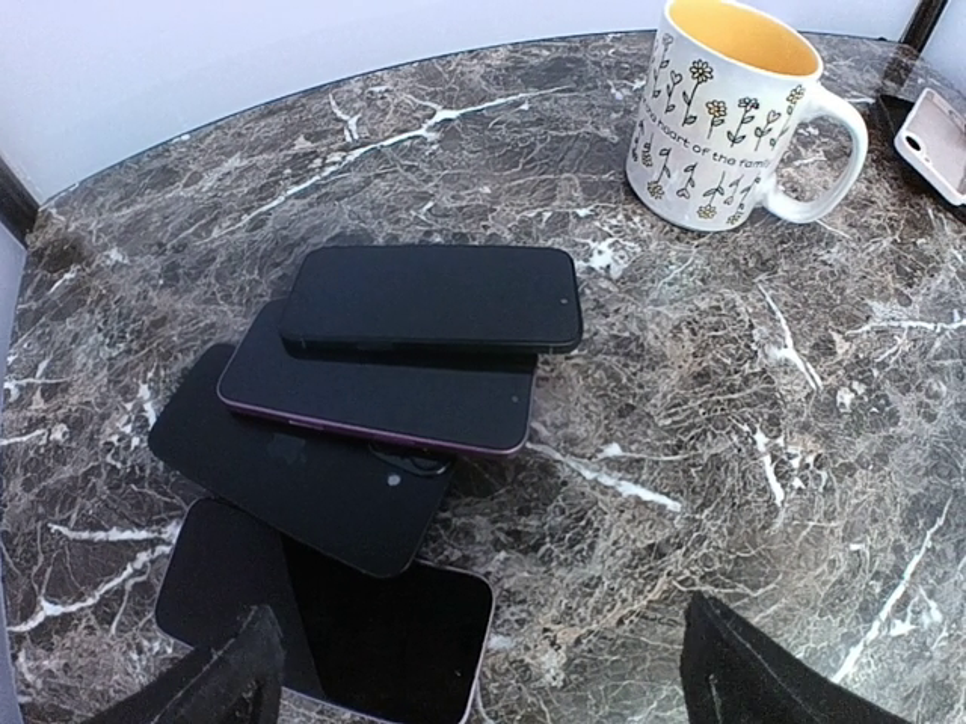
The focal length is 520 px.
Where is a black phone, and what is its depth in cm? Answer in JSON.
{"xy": [430, 297], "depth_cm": 25.0}
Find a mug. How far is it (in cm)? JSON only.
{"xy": [732, 76], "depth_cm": 18.8}
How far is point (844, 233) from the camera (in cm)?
29.0
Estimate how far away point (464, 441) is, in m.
0.211
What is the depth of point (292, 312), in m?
0.246
